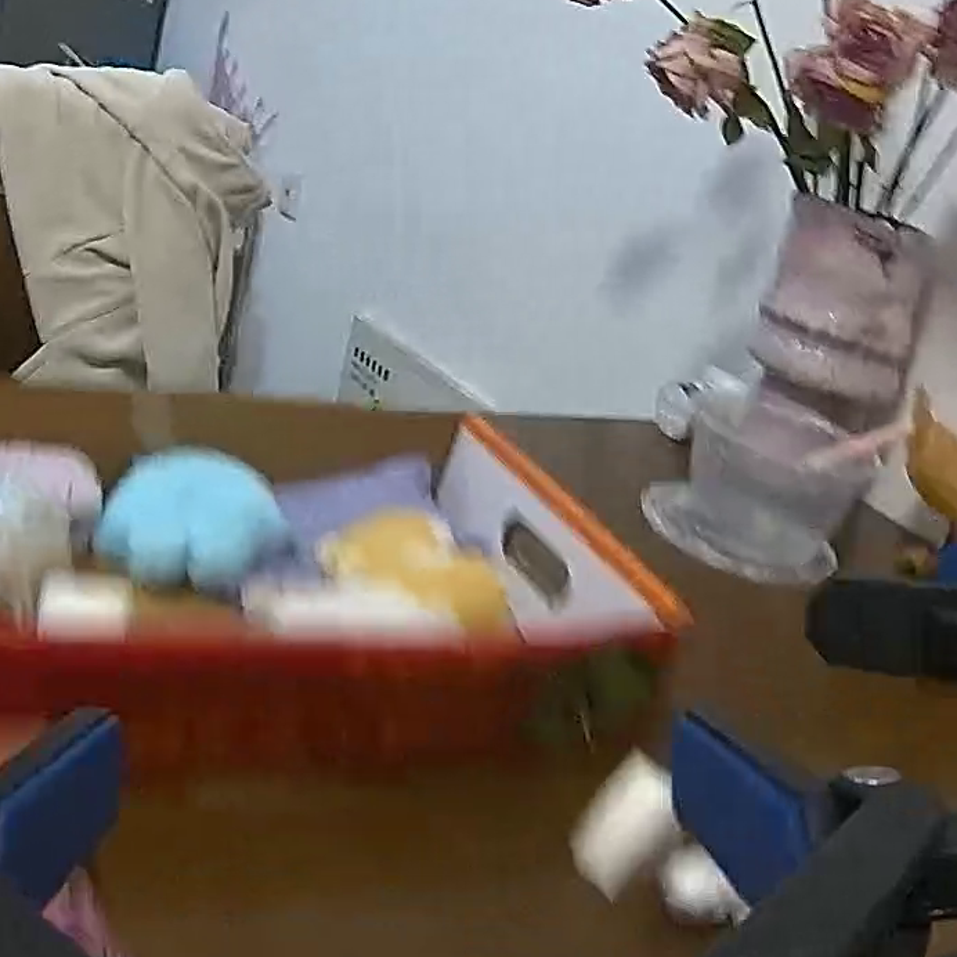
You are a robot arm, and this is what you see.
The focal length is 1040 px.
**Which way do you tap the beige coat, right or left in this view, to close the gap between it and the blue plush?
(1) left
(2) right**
2

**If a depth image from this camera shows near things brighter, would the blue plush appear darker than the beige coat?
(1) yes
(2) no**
2

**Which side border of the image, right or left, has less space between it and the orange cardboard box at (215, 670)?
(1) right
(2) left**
2

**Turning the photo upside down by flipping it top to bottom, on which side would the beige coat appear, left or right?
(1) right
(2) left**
2

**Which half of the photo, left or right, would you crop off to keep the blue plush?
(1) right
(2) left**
1

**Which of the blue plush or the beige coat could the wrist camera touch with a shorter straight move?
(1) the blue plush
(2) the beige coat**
1

